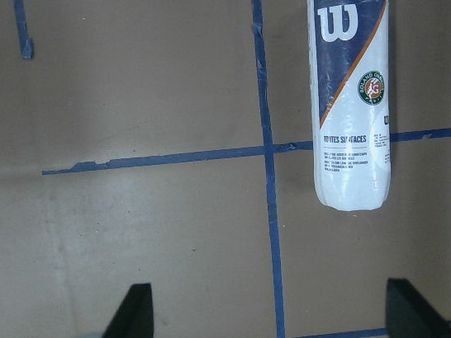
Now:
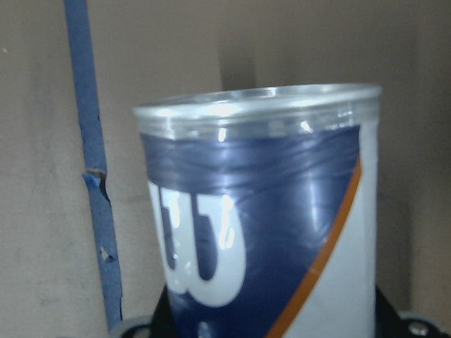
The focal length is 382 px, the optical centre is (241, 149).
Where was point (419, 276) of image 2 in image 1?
[400, 72]
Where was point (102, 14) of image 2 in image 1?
out of view
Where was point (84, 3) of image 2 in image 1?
out of view
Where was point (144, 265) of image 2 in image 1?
[278, 69]
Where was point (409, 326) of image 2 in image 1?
on the gripper
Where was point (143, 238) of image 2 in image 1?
[277, 56]
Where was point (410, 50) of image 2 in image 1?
out of view
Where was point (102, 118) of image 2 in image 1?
out of view
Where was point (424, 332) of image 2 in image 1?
on the gripper
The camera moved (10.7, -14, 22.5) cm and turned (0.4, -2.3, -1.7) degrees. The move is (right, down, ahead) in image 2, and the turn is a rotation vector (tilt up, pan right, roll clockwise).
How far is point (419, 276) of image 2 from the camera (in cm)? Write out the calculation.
In image 1: (400, 72)
Lens distortion: small
Corrected for the turn = (400, 72) rotated by (-0.4, 2.3, 1.7) degrees = (420, 78)
Shift in y = 78 - 276 = -198 px
Pixels from centre = 78 - 149 = -71 px
Depth = (focal length * move down - pixels from centre * move ahead) / shift = (382 * (-14) - (-71) * 22.5) / (-198) = (-5348 - (-1597.5)) / (-198) = -3750.5 / (-198) = 18.9 cm
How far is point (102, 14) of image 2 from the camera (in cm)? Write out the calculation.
In image 1: out of view, so can't triangulate
Depth: about 16.9 cm
